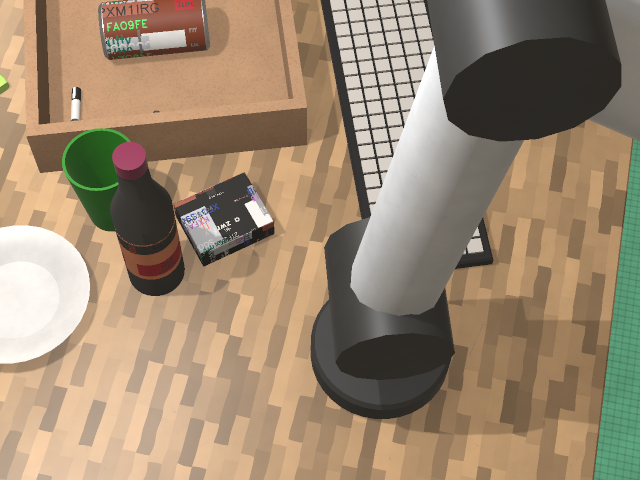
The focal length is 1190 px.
Input: Depth of the cup located at (94, 172) from the viewer?
Output: 1.3 m
Input: Find the real distance, not the image one, between the spot at (378, 302) and the can located at (152, 27).
Output: 0.5 m
Input: Roughly how far is the spot at (128, 1) from the cup located at (94, 172) in the actual scene?
Output: 0.2 m
Input: How far is the box located at (224, 219) from where the picture was taken?
Output: 1.3 m
Input: Please tell me the depth of the battery located at (75, 104) as seen from the camera.
Output: 1.4 m
Input: Quick one: depth of the spot at (288, 65)?
Output: 1.3 m
